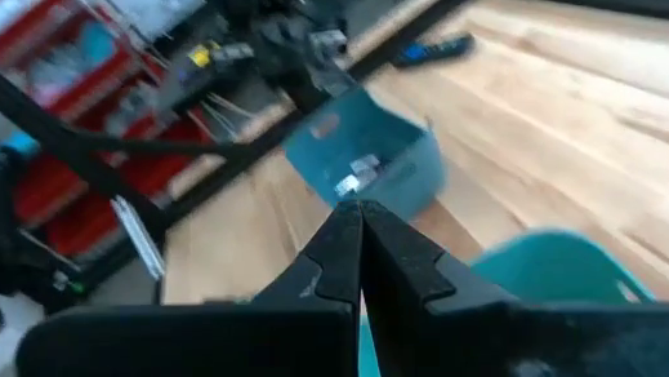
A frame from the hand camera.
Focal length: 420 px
Edge to edge, the blue bin near (351, 131) spans 154 millimeters.
The picture puts the blue bin near (351, 131) at a depth of 611 millimeters.
